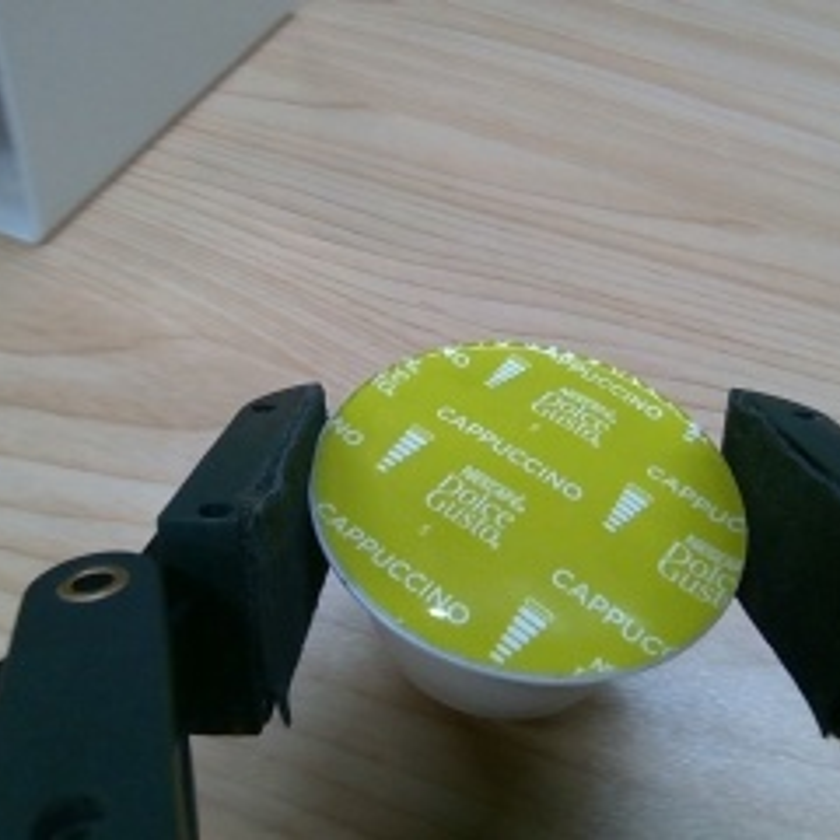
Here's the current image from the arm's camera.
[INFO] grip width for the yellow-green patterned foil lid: 51 mm
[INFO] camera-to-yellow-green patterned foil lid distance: 84 mm
